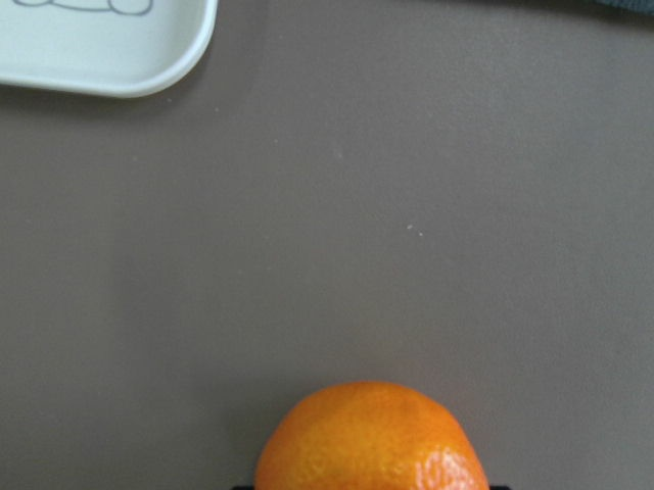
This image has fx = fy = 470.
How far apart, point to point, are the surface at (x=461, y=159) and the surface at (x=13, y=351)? 18.9 centimetres
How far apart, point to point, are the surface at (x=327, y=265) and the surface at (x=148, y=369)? 7.9 centimetres
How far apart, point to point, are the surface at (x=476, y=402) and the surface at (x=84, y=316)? 15.3 centimetres
